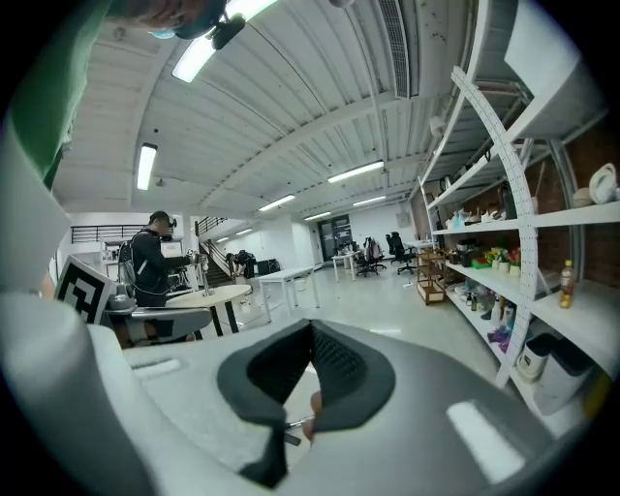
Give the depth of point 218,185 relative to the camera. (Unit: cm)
roughly 287.1 cm

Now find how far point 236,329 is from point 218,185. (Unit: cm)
roughly 307.6 cm

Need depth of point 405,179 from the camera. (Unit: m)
roughly 4.101 m

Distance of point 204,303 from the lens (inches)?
roughly 41.6 in

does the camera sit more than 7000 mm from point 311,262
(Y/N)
N

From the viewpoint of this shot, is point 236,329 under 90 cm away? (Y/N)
N

